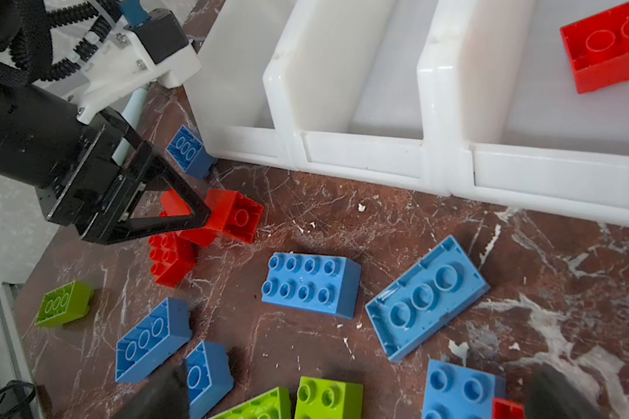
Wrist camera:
Suppose a bug flipped the camera feed horizontally. Would the blue lego at (152, 341) then show up to the right or left of the blue brick at (438, 288)?
right
Would an arrow drawn from the gripper pointing toward the blue brick at (438, 288) aim to the left or right?
right
